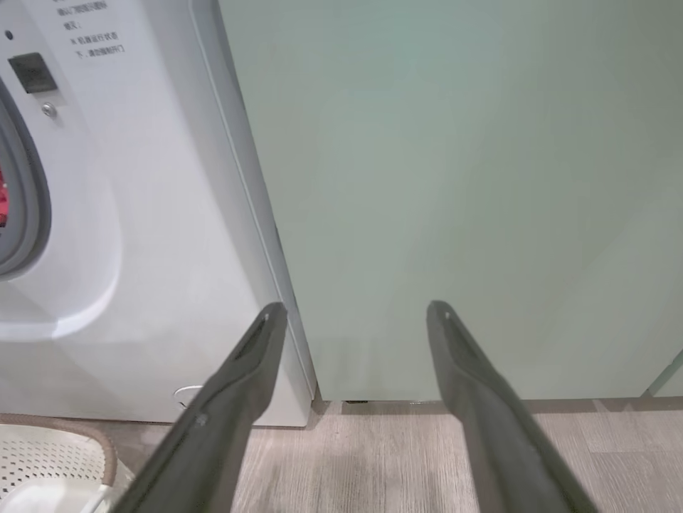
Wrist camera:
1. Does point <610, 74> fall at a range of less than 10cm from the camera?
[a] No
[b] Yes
[a]
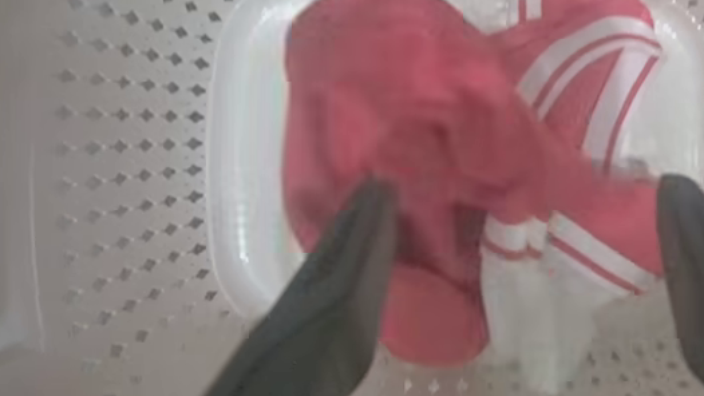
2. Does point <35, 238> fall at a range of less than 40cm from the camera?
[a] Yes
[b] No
[a]
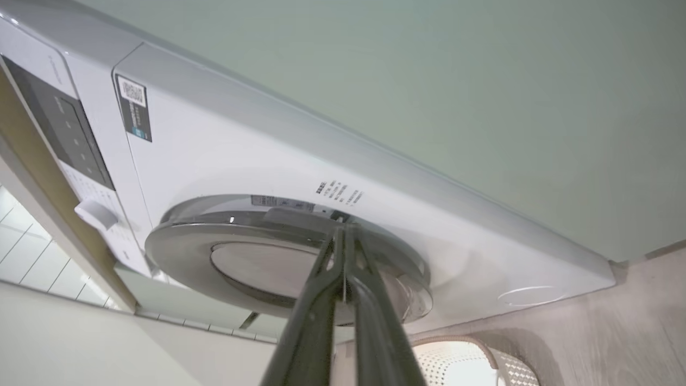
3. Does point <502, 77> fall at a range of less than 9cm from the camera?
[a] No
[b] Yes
[a]
